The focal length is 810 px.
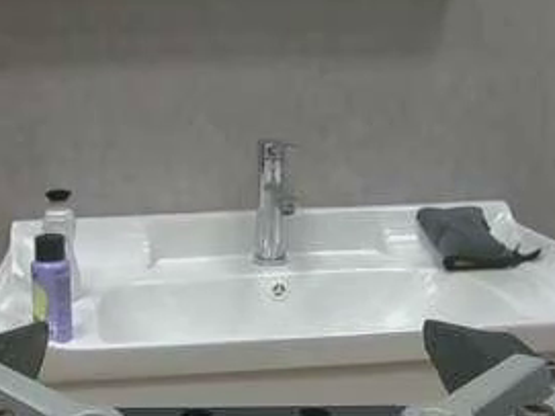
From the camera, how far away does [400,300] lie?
4.010 ft

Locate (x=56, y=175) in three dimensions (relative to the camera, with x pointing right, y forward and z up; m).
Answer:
(-0.345, 1.225, 0.051)

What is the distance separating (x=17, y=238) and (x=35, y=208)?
0.059 metres

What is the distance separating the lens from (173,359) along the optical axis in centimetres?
84.6

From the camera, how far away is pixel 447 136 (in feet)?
4.395

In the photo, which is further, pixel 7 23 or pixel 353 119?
pixel 353 119

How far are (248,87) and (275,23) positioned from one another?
107mm

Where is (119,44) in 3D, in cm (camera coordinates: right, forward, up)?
(-24.3, 120.5, 25.2)

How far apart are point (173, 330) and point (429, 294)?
37.5 cm

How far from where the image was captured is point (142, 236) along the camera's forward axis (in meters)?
1.235

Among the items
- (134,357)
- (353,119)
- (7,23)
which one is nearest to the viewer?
(134,357)

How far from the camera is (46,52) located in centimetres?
118.6

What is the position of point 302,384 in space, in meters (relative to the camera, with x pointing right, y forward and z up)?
(0.024, 0.874, -0.186)

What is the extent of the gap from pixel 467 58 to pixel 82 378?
81.6cm

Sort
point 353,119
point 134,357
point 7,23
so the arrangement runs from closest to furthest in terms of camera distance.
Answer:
point 134,357 → point 7,23 → point 353,119

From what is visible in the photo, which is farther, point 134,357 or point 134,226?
point 134,226

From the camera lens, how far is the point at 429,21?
1293 mm

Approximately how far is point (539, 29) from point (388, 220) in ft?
1.298

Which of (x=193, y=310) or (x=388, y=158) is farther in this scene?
(x=388, y=158)

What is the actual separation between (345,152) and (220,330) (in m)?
0.356

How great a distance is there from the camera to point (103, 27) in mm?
1195

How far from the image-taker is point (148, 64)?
122.0 cm

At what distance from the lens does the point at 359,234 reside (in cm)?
131.5
